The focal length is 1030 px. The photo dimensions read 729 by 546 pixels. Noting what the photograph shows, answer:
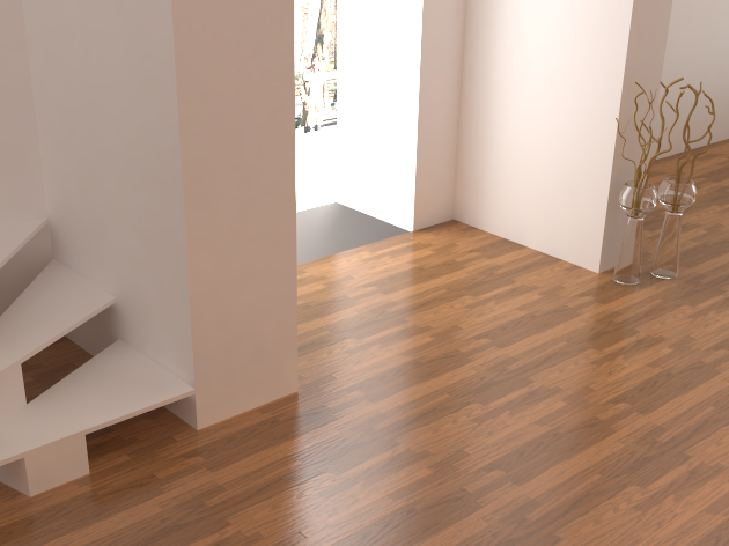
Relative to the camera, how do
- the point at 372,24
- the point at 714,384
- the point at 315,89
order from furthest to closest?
the point at 315,89
the point at 372,24
the point at 714,384

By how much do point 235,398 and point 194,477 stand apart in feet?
1.53

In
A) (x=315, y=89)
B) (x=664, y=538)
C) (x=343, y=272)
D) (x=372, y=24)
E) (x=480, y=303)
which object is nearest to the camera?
(x=664, y=538)

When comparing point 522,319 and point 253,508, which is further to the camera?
point 522,319

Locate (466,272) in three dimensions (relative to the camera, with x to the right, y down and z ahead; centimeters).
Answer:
(56, 0, 561)

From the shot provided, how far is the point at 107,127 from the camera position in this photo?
13.0 ft

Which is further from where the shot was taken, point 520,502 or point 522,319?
point 522,319

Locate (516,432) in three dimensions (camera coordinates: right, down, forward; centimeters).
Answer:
(61, 64, 407)

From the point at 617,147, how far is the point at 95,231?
2714 mm

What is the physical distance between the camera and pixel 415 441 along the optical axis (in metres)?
3.99

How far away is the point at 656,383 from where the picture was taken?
4.47m

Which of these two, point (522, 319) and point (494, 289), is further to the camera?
point (494, 289)

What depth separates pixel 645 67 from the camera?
5.33 m

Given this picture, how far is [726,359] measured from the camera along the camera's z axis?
4.70 m

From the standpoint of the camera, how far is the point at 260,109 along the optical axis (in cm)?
379

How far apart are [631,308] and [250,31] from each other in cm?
256

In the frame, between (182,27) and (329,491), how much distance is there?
167cm

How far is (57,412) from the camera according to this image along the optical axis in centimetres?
379

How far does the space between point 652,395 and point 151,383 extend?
2.10 metres

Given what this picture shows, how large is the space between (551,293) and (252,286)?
1.97m

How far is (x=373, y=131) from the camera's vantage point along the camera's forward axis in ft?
20.5

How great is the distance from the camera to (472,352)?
15.5ft

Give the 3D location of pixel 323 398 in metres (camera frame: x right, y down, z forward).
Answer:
(-0.17, 0.53, 4.29)
